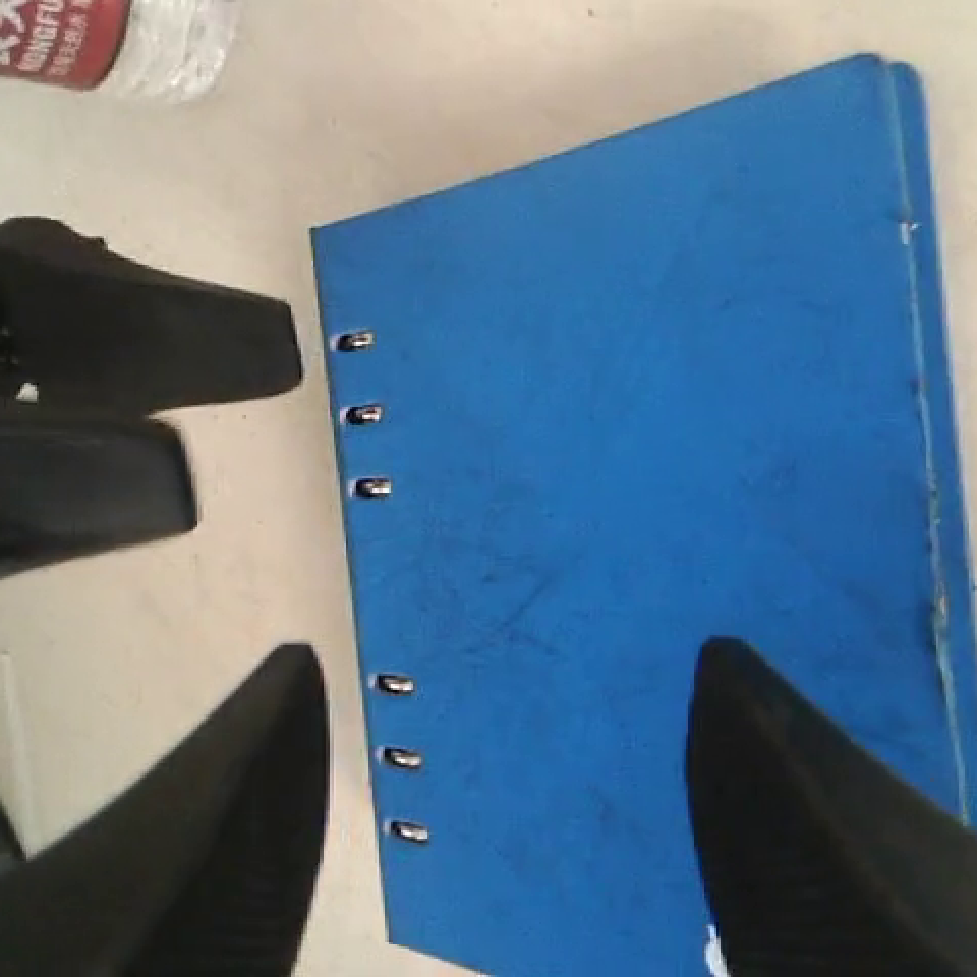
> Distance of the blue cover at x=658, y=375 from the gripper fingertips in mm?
94
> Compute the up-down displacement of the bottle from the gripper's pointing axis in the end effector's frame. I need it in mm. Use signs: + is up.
+77
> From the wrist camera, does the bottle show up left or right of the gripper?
left
